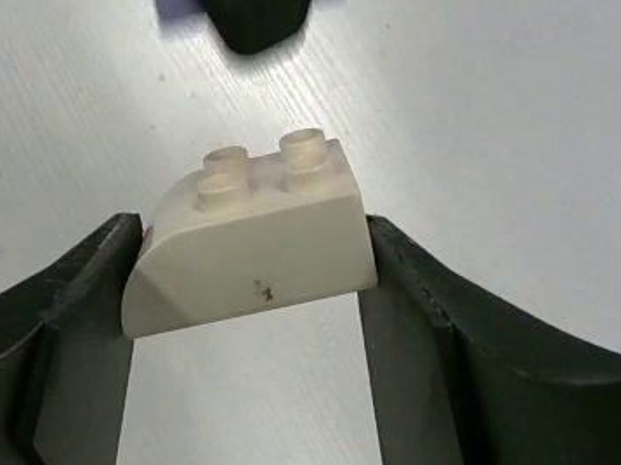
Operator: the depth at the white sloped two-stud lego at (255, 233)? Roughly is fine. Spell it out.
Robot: five inches
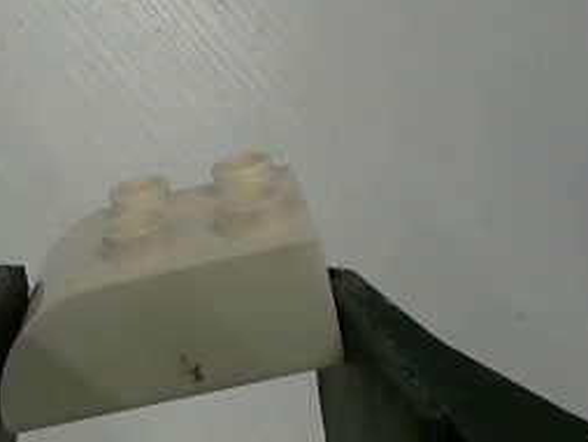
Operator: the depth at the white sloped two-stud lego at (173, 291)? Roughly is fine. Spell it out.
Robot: five inches
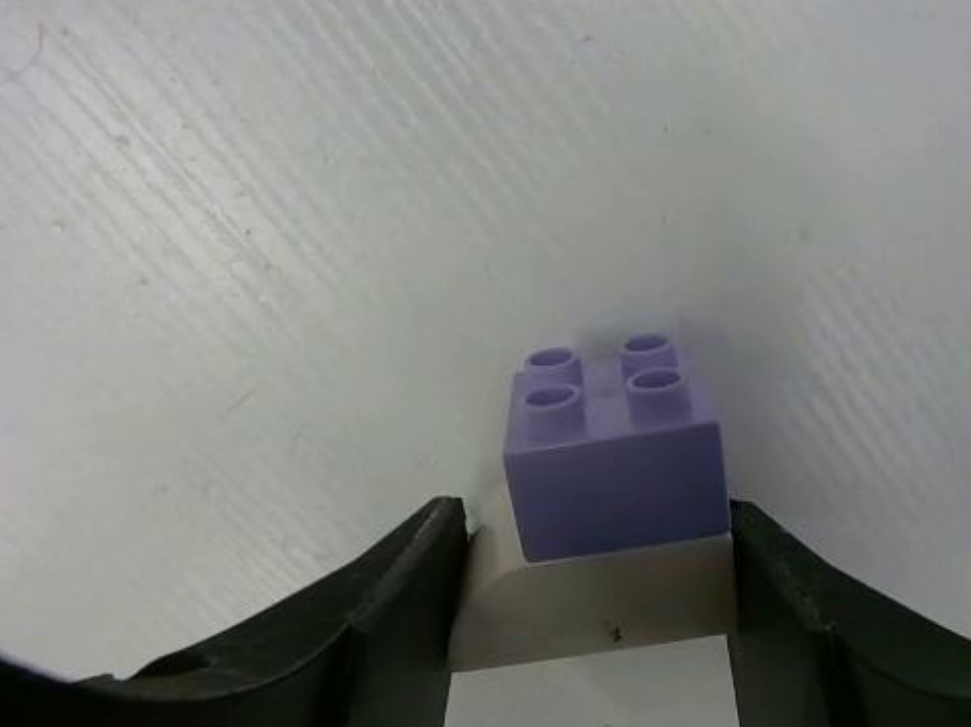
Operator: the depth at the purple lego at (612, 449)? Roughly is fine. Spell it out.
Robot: four inches
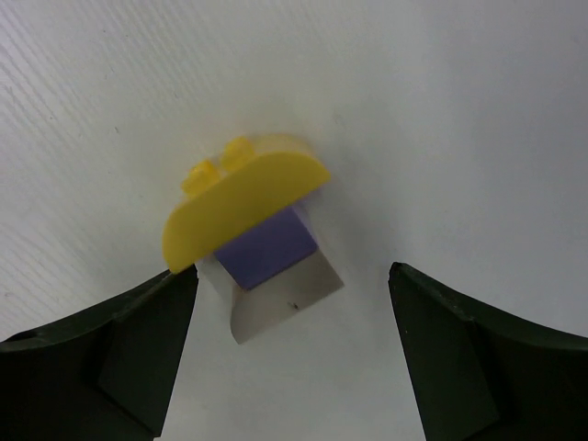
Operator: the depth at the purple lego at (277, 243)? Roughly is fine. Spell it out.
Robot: five inches
